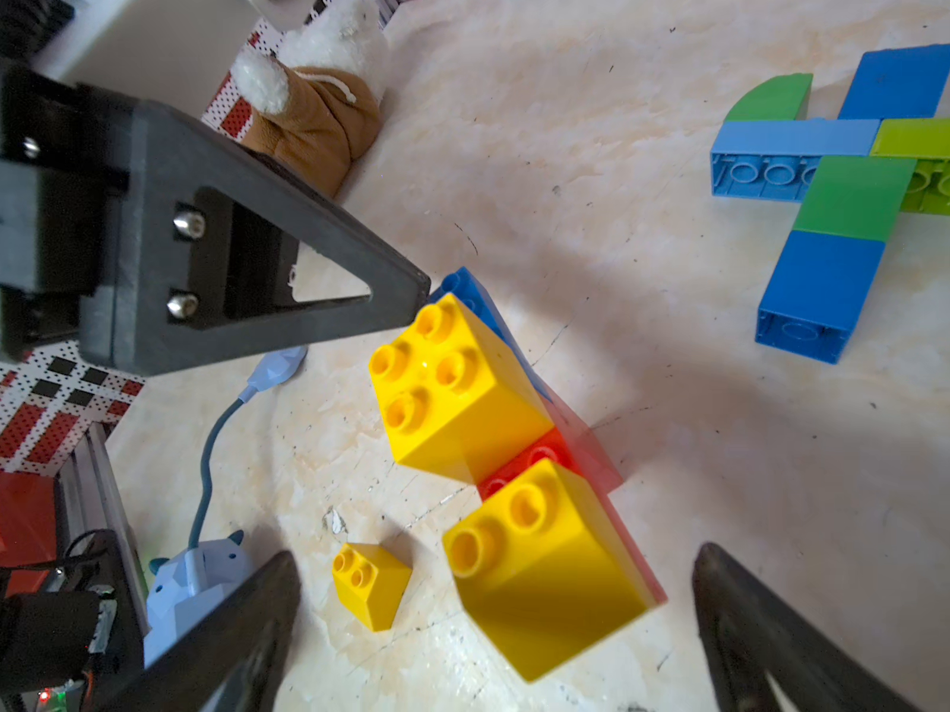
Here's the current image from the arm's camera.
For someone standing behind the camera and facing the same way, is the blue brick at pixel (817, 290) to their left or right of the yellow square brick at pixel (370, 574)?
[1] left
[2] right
2

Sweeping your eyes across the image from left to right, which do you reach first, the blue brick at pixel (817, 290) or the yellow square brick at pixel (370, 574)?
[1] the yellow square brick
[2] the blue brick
1

